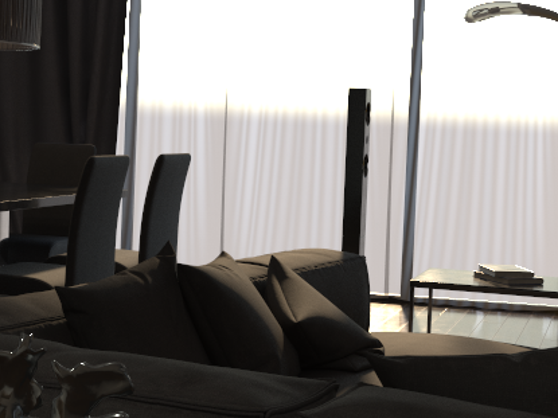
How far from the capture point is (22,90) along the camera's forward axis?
788cm

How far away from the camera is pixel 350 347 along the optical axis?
10.8 ft

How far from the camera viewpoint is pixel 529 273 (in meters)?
4.40

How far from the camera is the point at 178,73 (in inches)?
309

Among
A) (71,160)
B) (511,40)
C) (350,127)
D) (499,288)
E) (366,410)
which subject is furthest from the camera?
(511,40)

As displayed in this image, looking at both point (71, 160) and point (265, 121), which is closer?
point (71, 160)

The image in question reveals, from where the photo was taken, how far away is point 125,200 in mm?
7941

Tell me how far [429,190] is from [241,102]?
1.36 meters

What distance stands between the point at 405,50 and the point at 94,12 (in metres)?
2.06

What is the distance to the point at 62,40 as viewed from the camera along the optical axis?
784 cm

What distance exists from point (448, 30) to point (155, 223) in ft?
9.91

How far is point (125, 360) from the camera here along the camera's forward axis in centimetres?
206

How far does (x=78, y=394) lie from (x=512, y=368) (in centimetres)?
83

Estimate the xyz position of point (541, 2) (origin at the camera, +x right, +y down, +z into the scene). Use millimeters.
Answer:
(1626, -1285, 7293)

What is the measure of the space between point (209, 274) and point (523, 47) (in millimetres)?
4888

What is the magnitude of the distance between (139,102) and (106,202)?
10.7ft

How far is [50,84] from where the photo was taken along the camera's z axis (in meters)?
7.78

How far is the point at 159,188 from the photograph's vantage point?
521 centimetres

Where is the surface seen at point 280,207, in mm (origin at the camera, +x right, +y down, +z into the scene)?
(9, -11, 7707)

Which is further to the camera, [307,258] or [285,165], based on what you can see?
[285,165]

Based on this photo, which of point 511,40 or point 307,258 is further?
point 511,40

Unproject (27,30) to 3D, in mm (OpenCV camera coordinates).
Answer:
(-1086, -774, 5090)

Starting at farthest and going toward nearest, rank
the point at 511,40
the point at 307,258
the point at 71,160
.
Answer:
the point at 511,40
the point at 71,160
the point at 307,258
